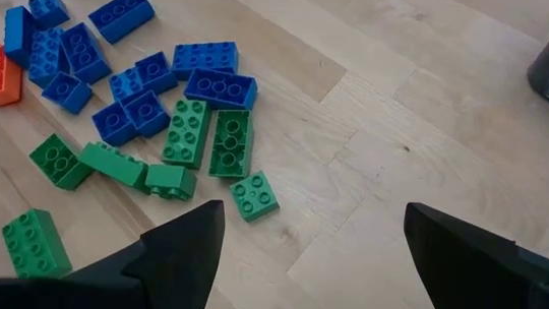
Prompt: How much is the distance from the blue bricks at (205, 58) to pixel (205, 70)? Round it.
Response: 2 centimetres.

Prompt: How far does pixel (355, 122) lie from the point of view of this shot? Round it.
Response: 31 centimetres.

Prompt: From this vantage point, how far off is pixel (345, 5)? Round it.
Response: 36 centimetres.

